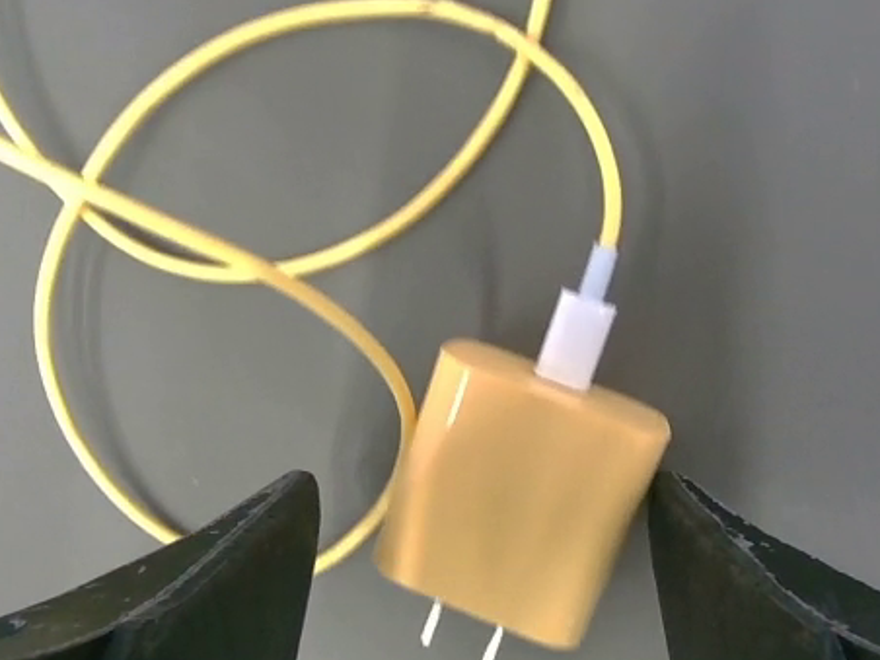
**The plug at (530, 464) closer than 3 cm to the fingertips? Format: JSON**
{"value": true}

